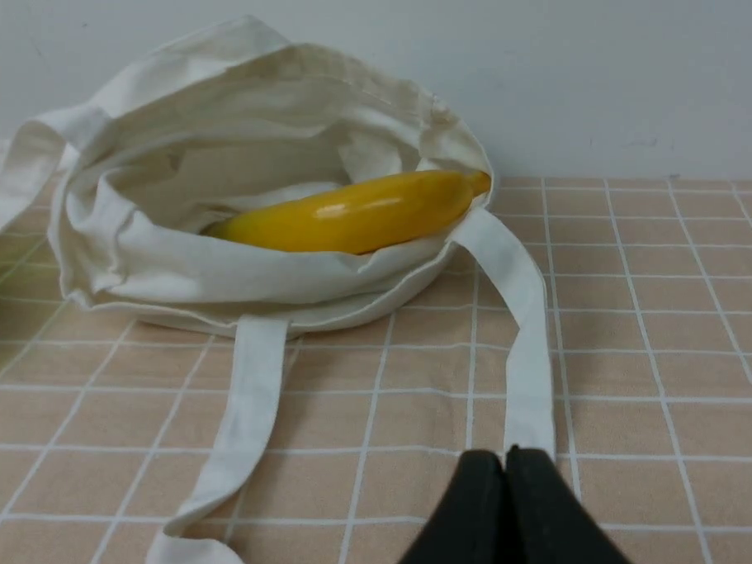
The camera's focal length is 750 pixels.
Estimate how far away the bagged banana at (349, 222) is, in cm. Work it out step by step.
Real size ≈ 3.9 cm
Endpoints: (341, 188), (358, 254)
Size in the image = √((358 − 341)² + (254 − 188)²) = 68 px
Depth = focal length × real size ÷ size in the image = 750 × 3.9 ÷ 68 = 43.0 cm
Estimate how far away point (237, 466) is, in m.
0.34
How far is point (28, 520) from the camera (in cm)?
31.7
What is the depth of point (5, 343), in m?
0.42
